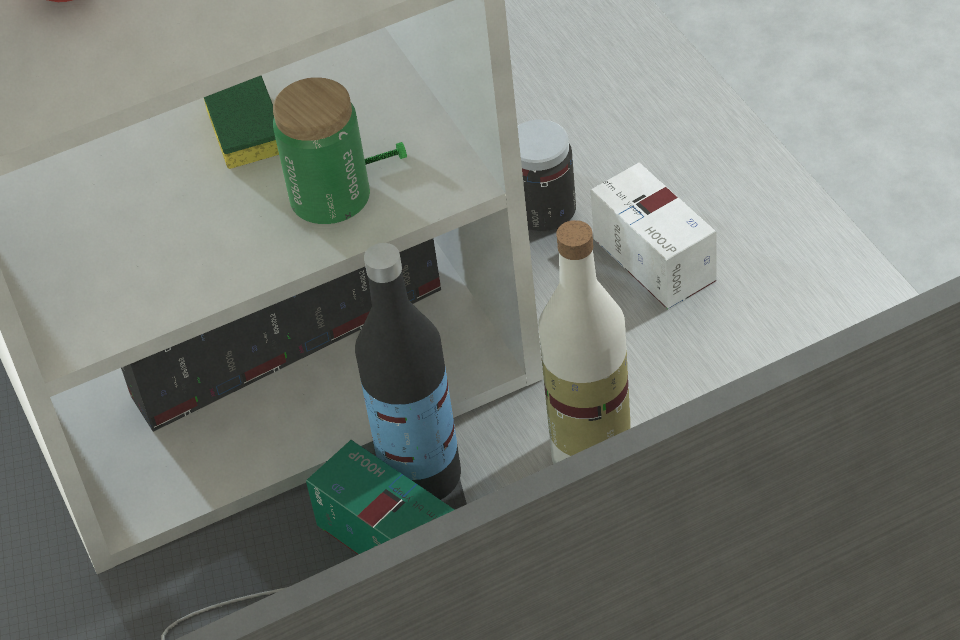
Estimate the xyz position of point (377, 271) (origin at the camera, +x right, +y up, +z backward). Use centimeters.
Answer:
(-8.5, 4.0, -174.7)

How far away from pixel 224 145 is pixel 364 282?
0.767 ft

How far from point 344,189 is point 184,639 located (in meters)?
0.56

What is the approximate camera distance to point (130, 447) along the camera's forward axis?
2.01 meters

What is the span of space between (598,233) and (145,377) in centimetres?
49.0

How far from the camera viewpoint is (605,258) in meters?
2.14

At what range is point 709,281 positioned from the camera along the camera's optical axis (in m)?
2.10

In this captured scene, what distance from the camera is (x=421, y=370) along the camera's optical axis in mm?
1818

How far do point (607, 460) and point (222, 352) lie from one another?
67.7cm

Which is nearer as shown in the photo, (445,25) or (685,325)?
(445,25)

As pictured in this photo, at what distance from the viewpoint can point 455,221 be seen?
1.83 metres

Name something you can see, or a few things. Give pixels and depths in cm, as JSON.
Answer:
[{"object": "sponge", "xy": [243, 122], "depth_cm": 189.1}, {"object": "jar", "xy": [547, 174], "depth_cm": 210.8}]

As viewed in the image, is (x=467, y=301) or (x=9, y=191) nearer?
(x=9, y=191)

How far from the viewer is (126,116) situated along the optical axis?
158.9cm

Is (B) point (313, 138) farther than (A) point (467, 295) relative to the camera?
No

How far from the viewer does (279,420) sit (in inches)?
79.28

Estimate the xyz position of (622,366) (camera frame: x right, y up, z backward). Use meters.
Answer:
(0.126, -0.041, -1.857)

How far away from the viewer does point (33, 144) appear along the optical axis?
156.7 cm
